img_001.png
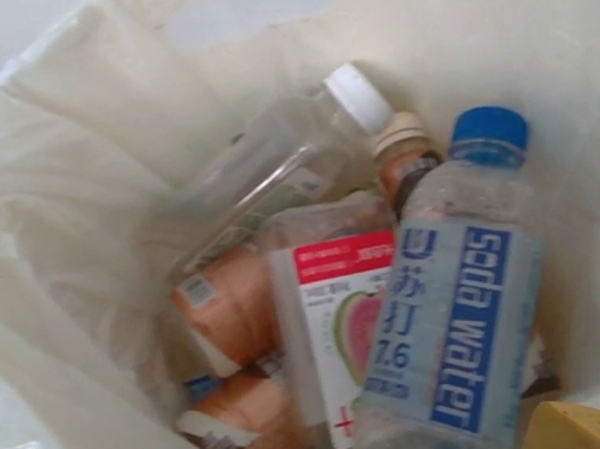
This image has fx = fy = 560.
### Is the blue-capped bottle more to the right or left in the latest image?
right

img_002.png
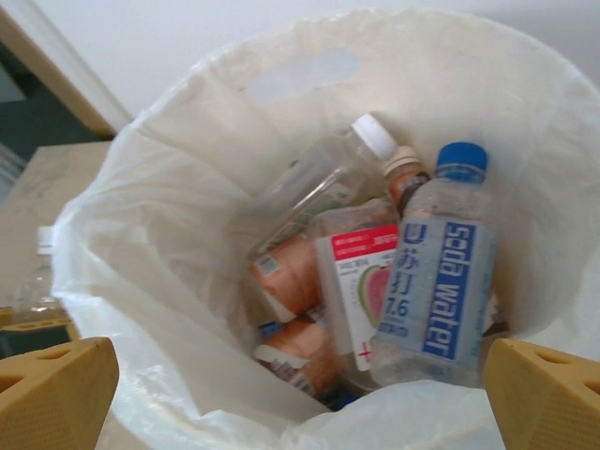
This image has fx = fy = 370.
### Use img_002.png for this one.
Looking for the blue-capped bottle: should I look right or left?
right

